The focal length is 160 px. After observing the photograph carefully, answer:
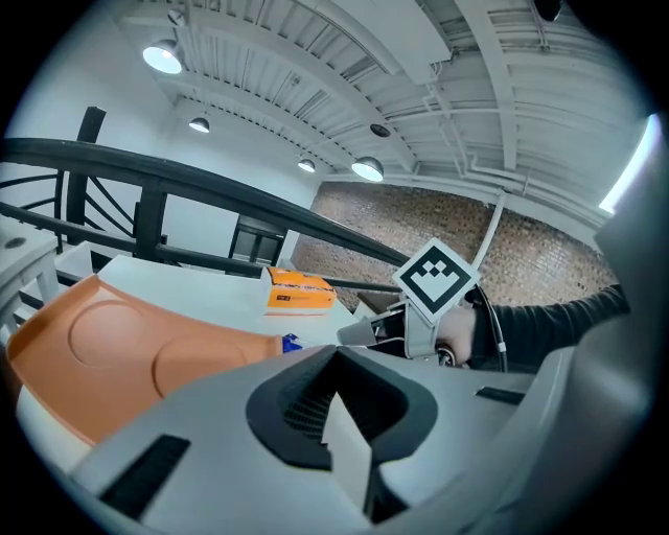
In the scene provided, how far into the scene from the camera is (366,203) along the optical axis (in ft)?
14.550

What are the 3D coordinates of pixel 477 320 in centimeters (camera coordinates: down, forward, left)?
(6.2, 14.1, -16.4)

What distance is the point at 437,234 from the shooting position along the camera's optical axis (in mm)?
2994

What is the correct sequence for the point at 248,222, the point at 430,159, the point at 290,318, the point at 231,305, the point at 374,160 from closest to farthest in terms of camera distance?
the point at 231,305 → the point at 290,318 → the point at 374,160 → the point at 430,159 → the point at 248,222

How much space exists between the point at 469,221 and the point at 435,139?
1.741m

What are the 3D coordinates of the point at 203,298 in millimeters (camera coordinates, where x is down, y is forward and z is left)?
(66, 272, 275)

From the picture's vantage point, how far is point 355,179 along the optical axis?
15.627 feet

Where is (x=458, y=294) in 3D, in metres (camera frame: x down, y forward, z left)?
(0.026, 0.127, -0.117)

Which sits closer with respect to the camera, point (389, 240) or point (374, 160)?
point (374, 160)

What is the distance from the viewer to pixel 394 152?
9.321ft

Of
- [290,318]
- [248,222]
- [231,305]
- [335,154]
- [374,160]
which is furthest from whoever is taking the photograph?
[248,222]

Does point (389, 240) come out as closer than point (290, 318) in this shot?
No

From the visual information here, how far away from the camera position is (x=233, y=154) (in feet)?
12.461

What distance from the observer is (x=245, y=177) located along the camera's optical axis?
4.345m

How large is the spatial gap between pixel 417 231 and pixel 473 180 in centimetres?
162.4

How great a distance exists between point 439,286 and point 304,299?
1.023ft

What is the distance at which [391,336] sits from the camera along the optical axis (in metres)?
0.170

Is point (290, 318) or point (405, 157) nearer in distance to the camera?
point (290, 318)

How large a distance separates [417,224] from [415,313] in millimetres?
3814

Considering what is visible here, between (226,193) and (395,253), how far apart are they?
842mm

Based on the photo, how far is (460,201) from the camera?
2666 millimetres

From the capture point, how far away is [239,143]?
374.5 cm

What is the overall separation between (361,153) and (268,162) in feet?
10.051
